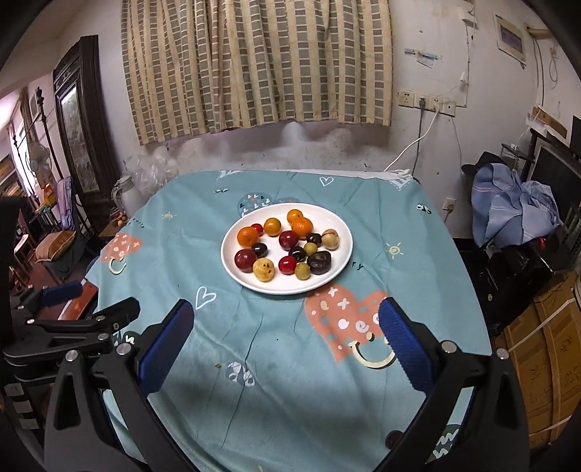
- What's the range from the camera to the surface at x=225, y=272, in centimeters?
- Approximately 42.4 cm.
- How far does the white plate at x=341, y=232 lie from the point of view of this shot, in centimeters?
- About 45.0 cm from the camera.
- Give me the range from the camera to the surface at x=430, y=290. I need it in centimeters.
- It's about 32.9 cm away.
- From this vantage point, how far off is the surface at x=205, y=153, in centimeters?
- 122.3 cm, roughly.
